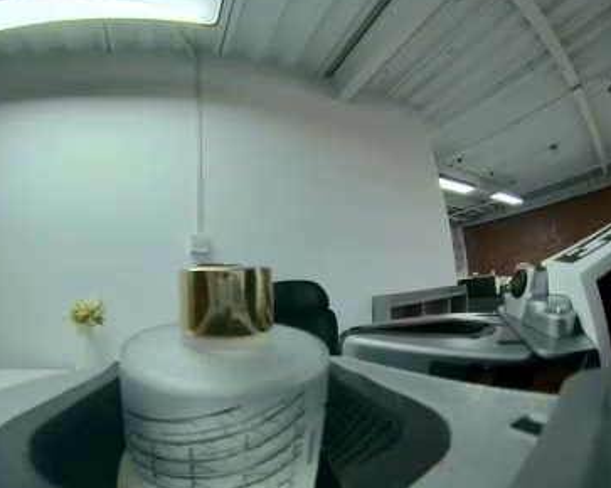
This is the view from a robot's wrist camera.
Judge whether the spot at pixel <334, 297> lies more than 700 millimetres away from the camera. yes
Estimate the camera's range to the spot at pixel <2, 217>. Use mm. Around 623 millimetres.
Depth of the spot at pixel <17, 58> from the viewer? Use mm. Depth: 711 millimetres.
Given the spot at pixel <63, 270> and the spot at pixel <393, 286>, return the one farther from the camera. The spot at pixel <393, 286>.
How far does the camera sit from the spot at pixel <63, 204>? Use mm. Roughly 798 millimetres.
